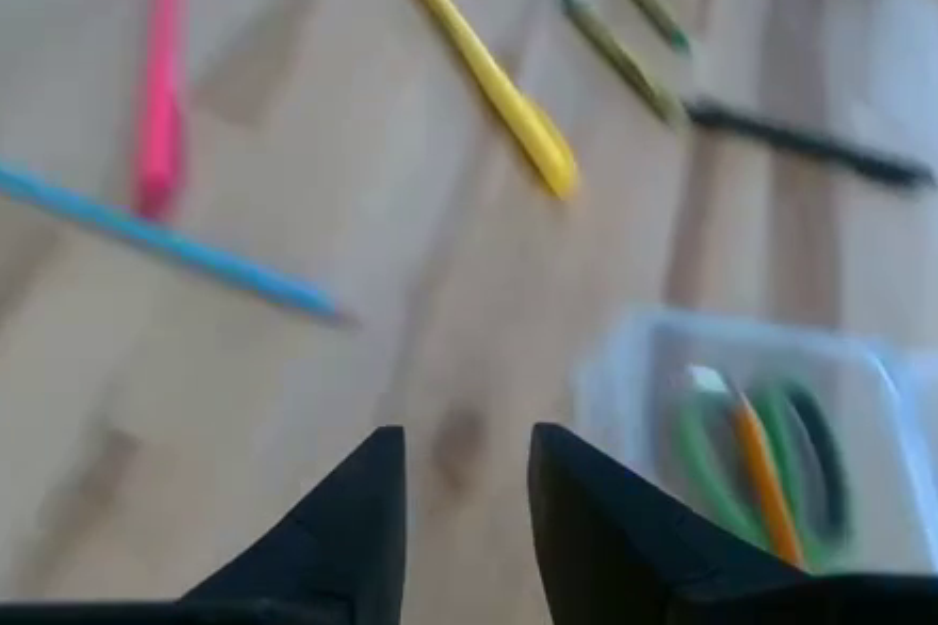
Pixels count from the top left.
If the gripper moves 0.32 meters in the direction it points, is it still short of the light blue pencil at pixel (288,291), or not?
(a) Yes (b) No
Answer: (b) No
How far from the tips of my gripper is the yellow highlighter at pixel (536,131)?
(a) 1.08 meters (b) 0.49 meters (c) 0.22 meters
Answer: (c) 0.22 meters
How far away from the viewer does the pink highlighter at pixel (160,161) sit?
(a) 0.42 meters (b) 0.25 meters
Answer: (b) 0.25 meters
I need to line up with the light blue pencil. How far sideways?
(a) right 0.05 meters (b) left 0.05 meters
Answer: (b) left 0.05 meters
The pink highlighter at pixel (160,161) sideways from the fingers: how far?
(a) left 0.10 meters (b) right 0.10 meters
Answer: (a) left 0.10 meters
